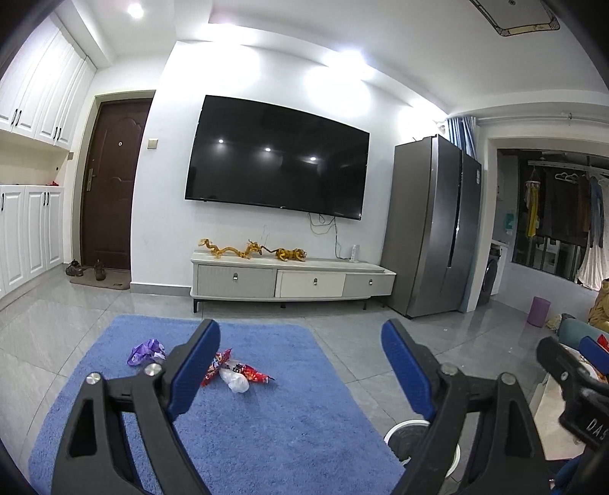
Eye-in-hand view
how much further back is the spot at (394, 224) compared to the purple wrapper at (147, 351)
Use m. A rough figure will do.
=> It's 1.9 m farther away.
What's the z-distance of the blue rug at (267, 419) from the camera, in m? A rough figure will do.
=> Looks like 0.3 m.
How far is the small white crumpled bag at (237, 382) from where the picture was taken, in m? A rough figure will do.
=> Maybe 0.4 m.
How far into the scene is the low TV cabinet at (291, 280), counting from the camera, in m? A rough figure will do.
=> Looks like 1.8 m.
What's the distance from my viewpoint to the big black TV at (276, 179), in m? A rough figure will do.
=> The depth is 1.8 m.
How far is the spot at (168, 347) from where the picture was taken, in m? A rough figure will do.
=> Roughly 0.5 m.
